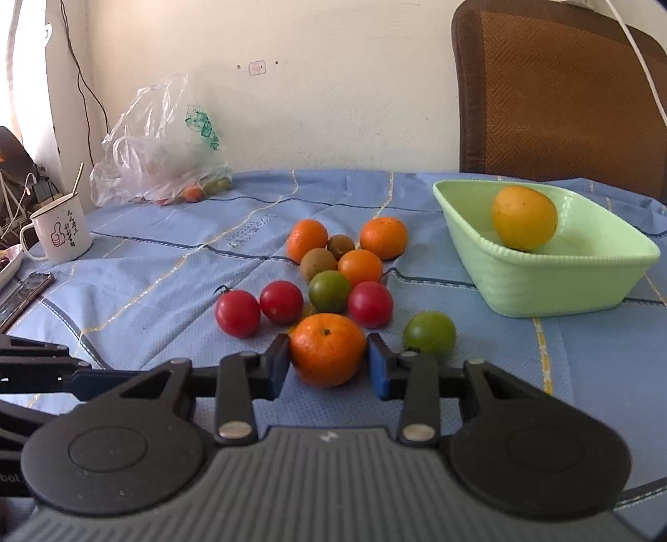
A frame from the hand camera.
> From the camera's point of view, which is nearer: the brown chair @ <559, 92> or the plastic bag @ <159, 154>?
The brown chair is the nearer one.
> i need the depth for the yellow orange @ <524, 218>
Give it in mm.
About 214 millimetres from the camera.
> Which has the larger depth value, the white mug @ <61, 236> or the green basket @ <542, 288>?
That would be the white mug.
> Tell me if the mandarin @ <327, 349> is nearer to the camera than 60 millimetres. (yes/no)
No
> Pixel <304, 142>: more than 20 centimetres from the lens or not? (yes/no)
Yes
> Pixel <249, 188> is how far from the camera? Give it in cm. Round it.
About 51 centimetres.
